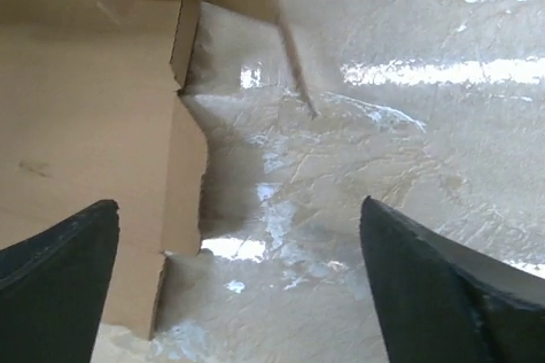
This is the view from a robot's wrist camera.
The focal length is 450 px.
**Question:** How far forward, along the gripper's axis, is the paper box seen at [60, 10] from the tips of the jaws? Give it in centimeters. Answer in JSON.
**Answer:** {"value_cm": 15.6}

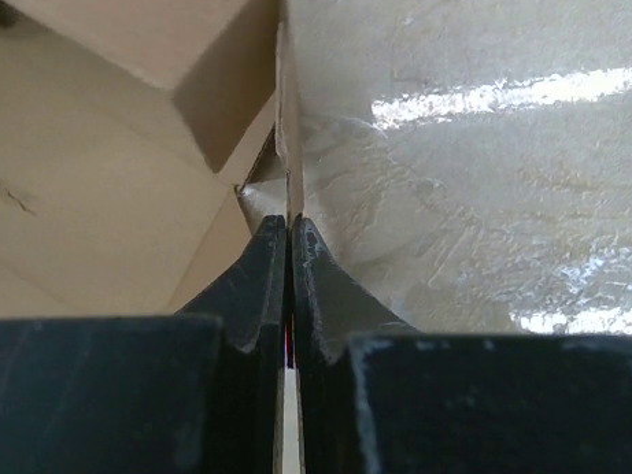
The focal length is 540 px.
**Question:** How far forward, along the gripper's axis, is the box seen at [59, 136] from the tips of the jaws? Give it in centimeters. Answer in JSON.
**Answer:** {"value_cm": 9.1}

